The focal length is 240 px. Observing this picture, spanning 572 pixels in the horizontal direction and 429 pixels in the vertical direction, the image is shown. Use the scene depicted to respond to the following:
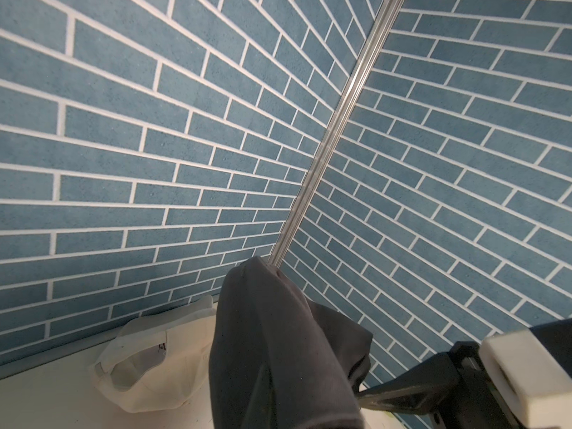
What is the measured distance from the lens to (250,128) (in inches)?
19.60

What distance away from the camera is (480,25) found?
53.7cm

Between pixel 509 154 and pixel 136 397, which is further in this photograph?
pixel 509 154

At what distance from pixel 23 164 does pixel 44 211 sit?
0.062 meters

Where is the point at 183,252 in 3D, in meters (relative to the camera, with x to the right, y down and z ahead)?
(-0.230, 0.082, 0.526)

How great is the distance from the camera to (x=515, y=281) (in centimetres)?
50.4

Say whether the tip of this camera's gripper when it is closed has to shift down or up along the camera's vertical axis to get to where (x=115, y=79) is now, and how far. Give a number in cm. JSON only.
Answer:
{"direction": "up", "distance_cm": 21.0}

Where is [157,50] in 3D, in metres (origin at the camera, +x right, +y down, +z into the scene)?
(-0.166, -0.197, 0.316)

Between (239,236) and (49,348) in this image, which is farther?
(239,236)

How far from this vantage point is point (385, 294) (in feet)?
2.119

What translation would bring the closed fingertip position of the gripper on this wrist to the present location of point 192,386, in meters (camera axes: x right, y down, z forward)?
(-0.158, 0.221, 0.299)

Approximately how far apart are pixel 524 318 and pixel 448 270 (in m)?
0.149

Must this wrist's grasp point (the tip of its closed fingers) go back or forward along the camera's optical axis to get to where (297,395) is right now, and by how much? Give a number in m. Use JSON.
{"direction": "back", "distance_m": 0.023}

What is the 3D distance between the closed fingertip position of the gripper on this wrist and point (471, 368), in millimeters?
164

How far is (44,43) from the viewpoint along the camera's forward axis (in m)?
0.241

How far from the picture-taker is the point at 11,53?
22.7cm

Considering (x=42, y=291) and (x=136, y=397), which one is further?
(x=42, y=291)

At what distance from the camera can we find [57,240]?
0.323 m

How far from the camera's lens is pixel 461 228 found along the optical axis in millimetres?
554

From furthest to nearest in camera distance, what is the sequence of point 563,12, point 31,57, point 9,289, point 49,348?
1. point 563,12
2. point 49,348
3. point 9,289
4. point 31,57

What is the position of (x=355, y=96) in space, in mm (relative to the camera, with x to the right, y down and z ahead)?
(187, -295, 675)

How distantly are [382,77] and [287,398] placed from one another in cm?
73.2

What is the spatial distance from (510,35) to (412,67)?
0.168 m

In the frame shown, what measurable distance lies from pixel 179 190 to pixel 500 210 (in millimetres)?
649

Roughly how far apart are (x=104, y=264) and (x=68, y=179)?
15.6 cm

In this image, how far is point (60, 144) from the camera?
0.927 feet

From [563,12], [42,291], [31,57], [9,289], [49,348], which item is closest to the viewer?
[31,57]
